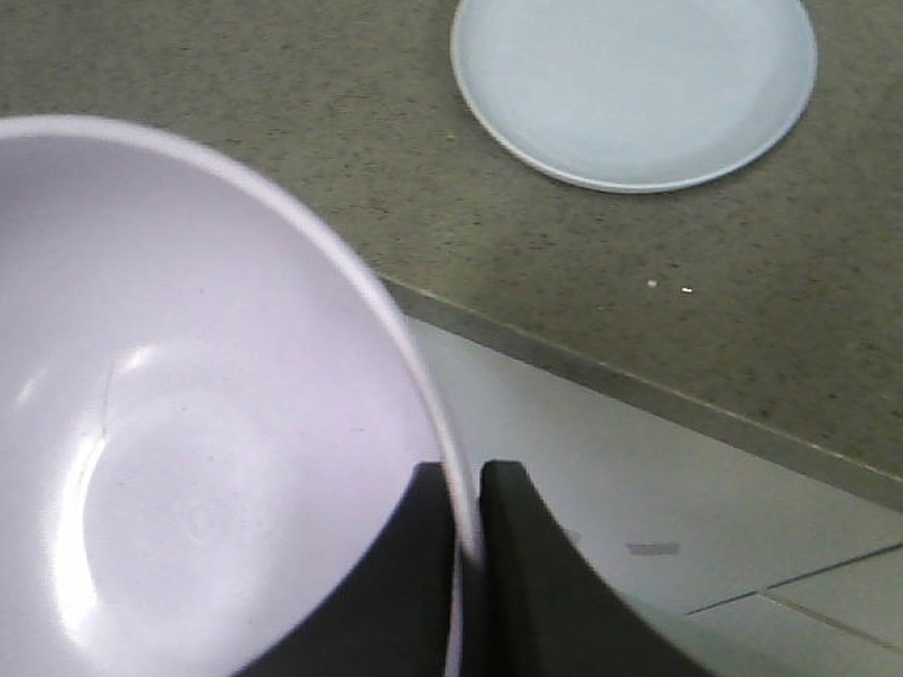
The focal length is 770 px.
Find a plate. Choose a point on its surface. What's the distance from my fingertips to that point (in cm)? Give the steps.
Where the fingertips would meet: at (472, 518), depth ~ 12.0 cm
Plate: at (621, 84), depth ~ 47.5 cm
Forward = object depth - fingertip depth = 47.5 - 12.0 = 35.5 cm
Right of the fingertips ~ 9.2 cm
Down from the fingertips ~ -17.9 cm
Total distance = sqrt(forward**2 + right**2 + down**2) = sqrt(35.5**2 + 9.2**2 + (-17.9)**2) = 40.8 cm
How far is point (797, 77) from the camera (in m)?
0.462
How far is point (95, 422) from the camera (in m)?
0.158
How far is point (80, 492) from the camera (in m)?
0.158
